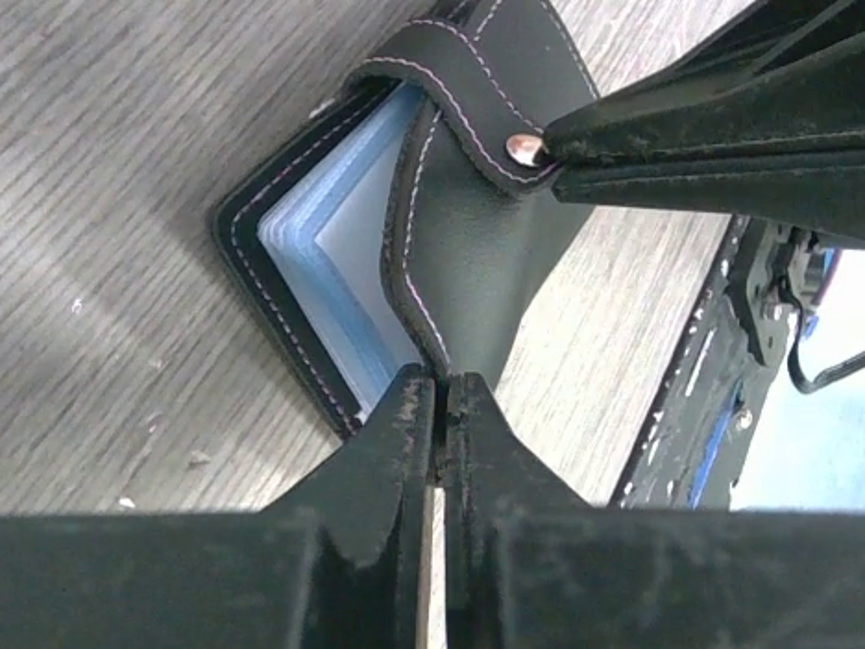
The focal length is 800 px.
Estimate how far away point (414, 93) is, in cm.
15.9
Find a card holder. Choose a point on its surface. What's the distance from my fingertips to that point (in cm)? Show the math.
Where the fingertips would meet: pixel (433, 382), depth ≈ 14.9 cm
Card holder: pixel (477, 230), depth ≈ 15.0 cm
Forward = object depth − fingertip depth = 15.0 − 14.9 = 0.1 cm
Right of the fingertips ≈ 0.8 cm
Down from the fingertips ≈ -2.8 cm
Total distance = √(forward² + right² + down²) = √(0.1² + 0.8² + (-2.8)²) = 2.9 cm
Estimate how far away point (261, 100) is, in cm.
15.4
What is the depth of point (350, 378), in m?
0.157
